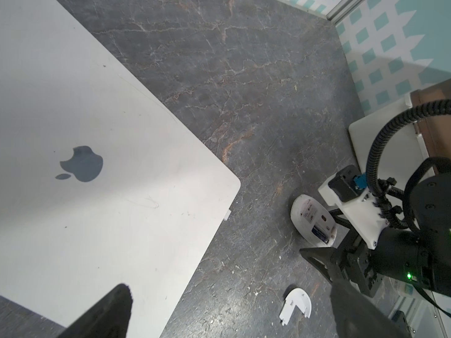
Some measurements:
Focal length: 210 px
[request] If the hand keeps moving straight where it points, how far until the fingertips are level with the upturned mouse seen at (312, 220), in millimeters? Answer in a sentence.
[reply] The approach-axis offset between the TCP and the upturned mouse seen at (312, 220) is 218 mm.
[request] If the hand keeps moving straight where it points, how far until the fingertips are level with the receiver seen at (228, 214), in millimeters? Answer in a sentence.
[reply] The approach-axis offset between the TCP and the receiver seen at (228, 214) is 170 mm.
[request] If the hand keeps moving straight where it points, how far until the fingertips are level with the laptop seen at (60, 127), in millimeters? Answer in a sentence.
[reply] The approach-axis offset between the TCP and the laptop seen at (60, 127) is 133 mm.
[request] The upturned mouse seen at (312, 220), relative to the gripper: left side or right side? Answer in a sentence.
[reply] With the gripper as reference, the upturned mouse seen at (312, 220) sits to the right.
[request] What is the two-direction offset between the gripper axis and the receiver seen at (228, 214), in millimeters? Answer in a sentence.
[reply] In the gripper frame, pointing the fingers straight at the receiver seen at (228, 214) calls for a shift of 3 mm left and 81 mm down.
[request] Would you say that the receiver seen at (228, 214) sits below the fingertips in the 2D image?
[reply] No.
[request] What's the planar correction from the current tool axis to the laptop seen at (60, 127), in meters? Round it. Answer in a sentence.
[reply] Aligning the claw with the laptop seen at (60, 127) in gripper coordinates takes 0.16 m left and 0.04 m up.
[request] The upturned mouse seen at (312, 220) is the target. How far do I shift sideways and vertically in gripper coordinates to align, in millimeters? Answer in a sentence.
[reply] Aligning the claw with the upturned mouse seen at (312, 220) in the end effector's frame takes 137 mm right and 126 mm down.
